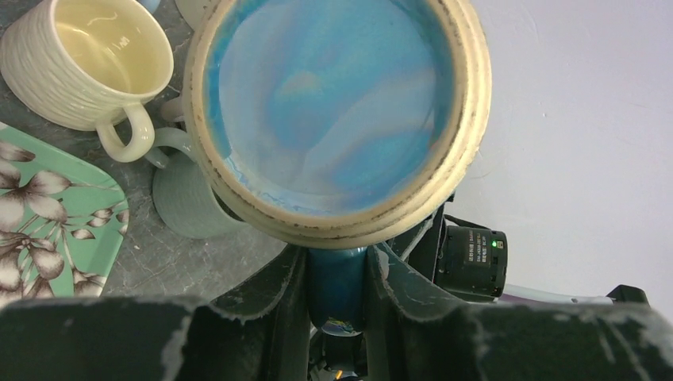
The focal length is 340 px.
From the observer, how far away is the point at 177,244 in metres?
0.369

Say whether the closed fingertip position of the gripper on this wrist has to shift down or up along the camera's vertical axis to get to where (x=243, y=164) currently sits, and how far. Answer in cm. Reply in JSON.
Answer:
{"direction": "up", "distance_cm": 2.6}

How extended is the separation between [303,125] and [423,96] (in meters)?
0.033

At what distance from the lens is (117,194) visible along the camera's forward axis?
1.016 feet

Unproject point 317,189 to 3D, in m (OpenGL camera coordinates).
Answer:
(-0.007, 0.001, -0.093)

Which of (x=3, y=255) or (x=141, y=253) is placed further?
(x=141, y=253)

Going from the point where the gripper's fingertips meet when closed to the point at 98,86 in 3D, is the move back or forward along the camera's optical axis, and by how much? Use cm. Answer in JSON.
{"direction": "forward", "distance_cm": 10.1}

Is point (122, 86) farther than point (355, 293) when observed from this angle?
Yes

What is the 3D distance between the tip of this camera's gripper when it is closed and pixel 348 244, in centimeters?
5.8

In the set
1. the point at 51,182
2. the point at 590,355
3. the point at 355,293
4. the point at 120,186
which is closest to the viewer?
the point at 590,355

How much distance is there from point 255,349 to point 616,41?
668 mm

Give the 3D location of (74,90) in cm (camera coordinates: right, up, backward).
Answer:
(-20.1, 7.5, -25.4)

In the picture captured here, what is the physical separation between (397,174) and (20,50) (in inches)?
12.19

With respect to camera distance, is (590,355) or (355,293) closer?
(590,355)

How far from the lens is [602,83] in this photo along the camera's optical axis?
53.0 centimetres

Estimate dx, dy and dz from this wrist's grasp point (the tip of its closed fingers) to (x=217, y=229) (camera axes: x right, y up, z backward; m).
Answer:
(-0.126, -0.021, -0.203)

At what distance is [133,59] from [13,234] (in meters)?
0.179

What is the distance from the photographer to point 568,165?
1.913 feet

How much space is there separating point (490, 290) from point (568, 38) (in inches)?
18.39

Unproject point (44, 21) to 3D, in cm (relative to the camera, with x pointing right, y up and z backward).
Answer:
(-20.3, 11.6, -23.2)

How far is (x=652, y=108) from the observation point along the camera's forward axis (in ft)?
1.699

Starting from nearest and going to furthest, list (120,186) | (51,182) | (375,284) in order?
(375,284) < (51,182) < (120,186)

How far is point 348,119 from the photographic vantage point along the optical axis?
0.093 m

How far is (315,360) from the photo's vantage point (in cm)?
51.4

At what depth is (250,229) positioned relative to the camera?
0.461 m

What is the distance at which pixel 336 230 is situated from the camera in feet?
0.292
